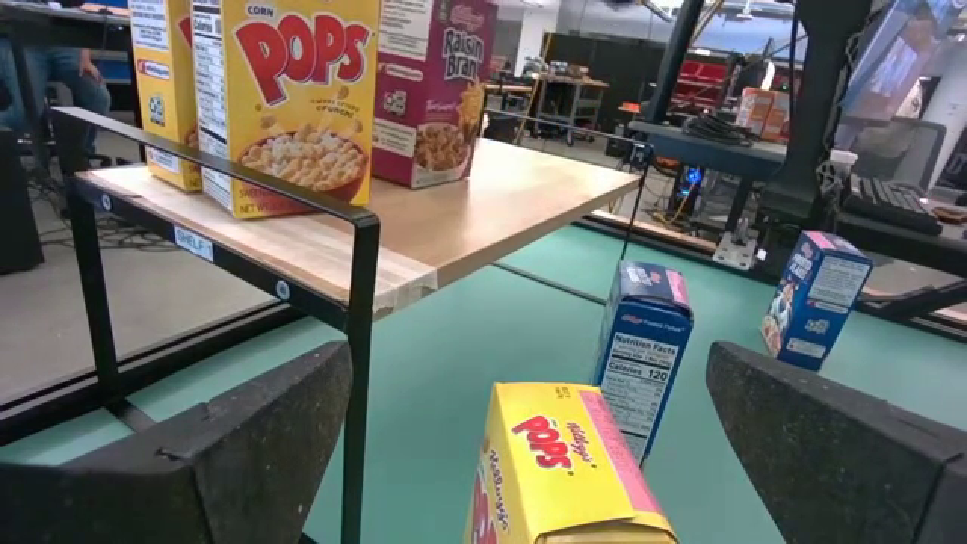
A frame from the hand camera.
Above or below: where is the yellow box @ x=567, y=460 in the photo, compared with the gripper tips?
below
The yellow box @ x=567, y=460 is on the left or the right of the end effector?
right
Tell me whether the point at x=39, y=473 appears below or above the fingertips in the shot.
below
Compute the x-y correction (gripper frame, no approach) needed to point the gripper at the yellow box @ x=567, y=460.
right 14 mm / down 49 mm
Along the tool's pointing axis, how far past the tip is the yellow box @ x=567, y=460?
around 26 mm
